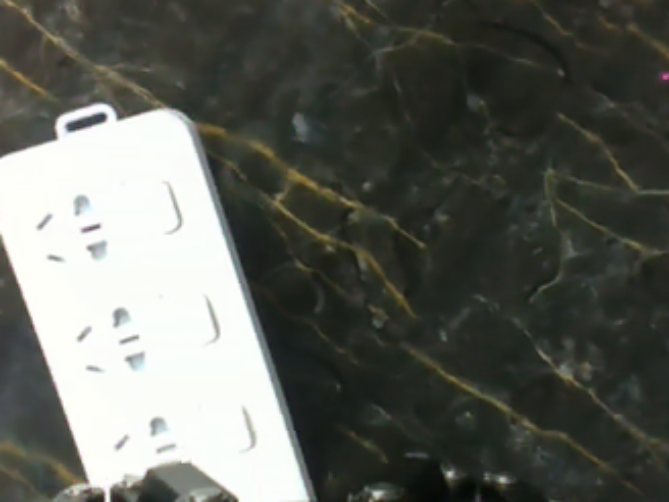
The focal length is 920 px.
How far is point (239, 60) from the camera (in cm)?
34.3
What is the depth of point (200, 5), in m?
0.34
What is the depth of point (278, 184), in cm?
34.9
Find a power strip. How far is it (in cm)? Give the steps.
Pixel: (111, 223)
Endpoints: (46, 354), (245, 288)
Size in pixels = √((245 − 46)² + (354 − 288)²) = 210 px
Real size ≈ 7.4 cm
Depth = focal length × real size / size in pixels = 920 × 7.4 / 210 = 32.4 cm
